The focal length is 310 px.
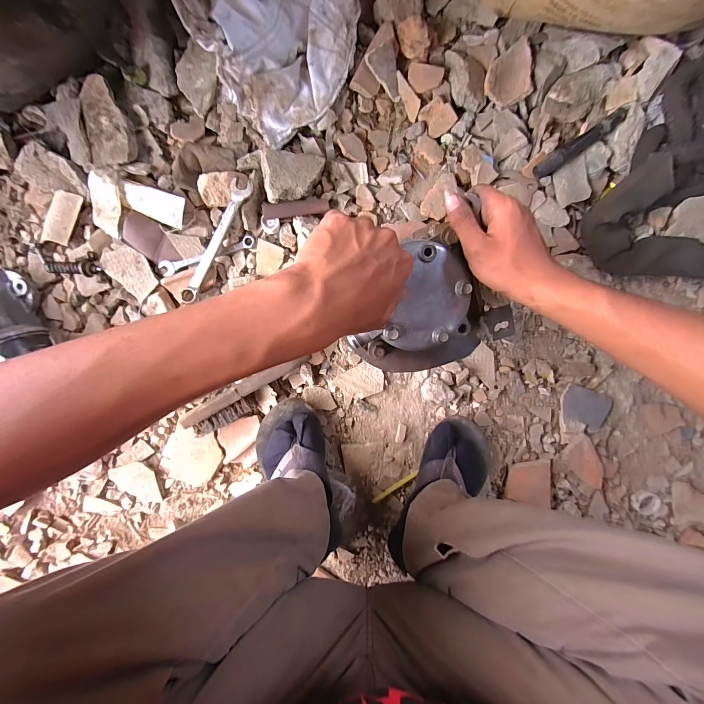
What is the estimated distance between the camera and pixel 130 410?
0.168m

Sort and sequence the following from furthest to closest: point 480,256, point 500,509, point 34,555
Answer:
point 34,555 → point 500,509 → point 480,256

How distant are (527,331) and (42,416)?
1.917 feet

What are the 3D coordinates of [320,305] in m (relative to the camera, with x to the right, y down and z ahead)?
(-0.020, -0.029, 0.198)

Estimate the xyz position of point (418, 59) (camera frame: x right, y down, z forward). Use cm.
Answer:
(10.2, -44.5, 47.7)

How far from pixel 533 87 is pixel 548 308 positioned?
41.9 cm

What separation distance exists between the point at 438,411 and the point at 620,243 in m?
0.376

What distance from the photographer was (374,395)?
539 mm

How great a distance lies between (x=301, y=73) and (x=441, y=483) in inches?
25.34

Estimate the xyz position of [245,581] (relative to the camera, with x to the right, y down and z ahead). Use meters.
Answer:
(-0.092, 0.198, 0.271)

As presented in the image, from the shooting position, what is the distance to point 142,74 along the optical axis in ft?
1.514

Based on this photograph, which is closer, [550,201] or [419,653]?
[419,653]

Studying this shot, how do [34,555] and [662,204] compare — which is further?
[34,555]

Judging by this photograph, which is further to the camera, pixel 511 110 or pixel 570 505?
pixel 570 505

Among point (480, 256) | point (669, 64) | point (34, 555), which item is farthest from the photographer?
point (34, 555)

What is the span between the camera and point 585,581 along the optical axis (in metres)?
0.228

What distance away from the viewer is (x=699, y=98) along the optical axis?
0.447 metres

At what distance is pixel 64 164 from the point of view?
465 millimetres

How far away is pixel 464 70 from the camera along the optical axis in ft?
1.528

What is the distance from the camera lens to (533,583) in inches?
10.03

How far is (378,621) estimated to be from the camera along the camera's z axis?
1.184 feet

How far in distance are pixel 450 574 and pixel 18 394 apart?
42.8 centimetres

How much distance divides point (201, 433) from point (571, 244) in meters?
0.668
